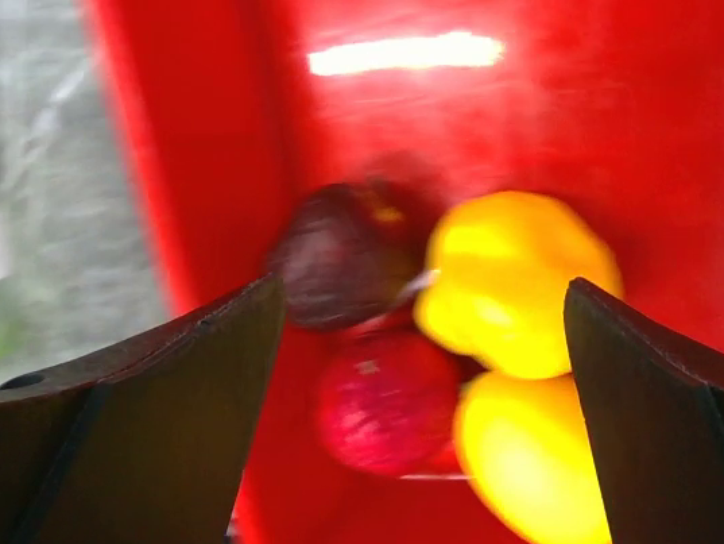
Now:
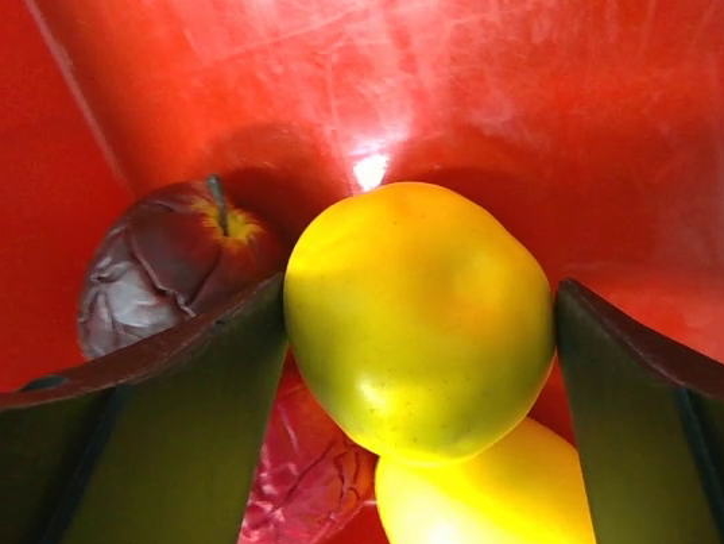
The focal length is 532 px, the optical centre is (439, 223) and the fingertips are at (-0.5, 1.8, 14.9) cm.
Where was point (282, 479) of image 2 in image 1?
[401, 400]
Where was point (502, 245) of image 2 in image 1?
[585, 233]
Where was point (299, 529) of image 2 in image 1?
[409, 441]
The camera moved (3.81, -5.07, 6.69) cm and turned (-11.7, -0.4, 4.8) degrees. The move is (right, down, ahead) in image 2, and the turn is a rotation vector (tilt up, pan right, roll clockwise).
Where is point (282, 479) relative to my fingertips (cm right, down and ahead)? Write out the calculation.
Same point in image 1: (401, 400)
Lens distortion: small
Corrected for the turn = (401, 400) rotated by (11.7, 0.4, -4.8) degrees = (416, 288)
Shift in y = 288 − 479 = -191 px
Pixels from centre = 288 − 223 = 65 px
Depth = (focal length × move down − pixels from centre × move ahead) / shift = (532 × (-5.07) − 65 × 6.69) / (-191) = (-2697.24 − 434.85) / (-191) = -3132.09 / (-191) = 16.4 cm
Right of the camera = (x − centre x) × depth / focal length = (282 − 439) × 16.4 / 532 = -4.8 cm
Down from the camera = (y − centre y) × depth / focal length = (479 − 223) × 16.4 / 532 = 7.9 cm
From the fingertips = (right, down, depth) − fingertips = (-4.8, 7.9, 16.4) − (-0.5, 1.8, 14.9) = (-4.3, 6.1, 1.5) cm
Between the fingers? no
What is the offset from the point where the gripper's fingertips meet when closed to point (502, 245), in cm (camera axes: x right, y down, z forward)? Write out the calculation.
Same point in image 1: (585, 233)
Lens distortion: small
Corrected for the turn = (585, 233) rotated by (11.7, 0.4, -4.8) degrees = (588, 110)
Shift in y = 110 − 245 = -135 px
Pixels from centre = 110 − 223 = -113 px
Depth = (focal length × move down − pixels from centre × move ahead) / shift = (532 × (-5.07) − (-113) × 6.69) / (-135) = (-2697.24 − (-755.97)) / (-135) = -1941.27 / (-135) = 14.4 cm
Right of the camera = (x − centre x) × depth / focal length = (502 − 439) × 14.4 / 532 = 1.7 cm
Down from the camera = (y − centre y) × depth / focal length = (245 − 223) × 14.4 / 532 = 0.6 cm
From the fingertips = (right, down, depth) − fingertips = (1.7, 0.6, 14.4) − (-0.5, 1.8, 14.9) = (2.2, -1.2, -0.5) cm
Between the fingers? maybe
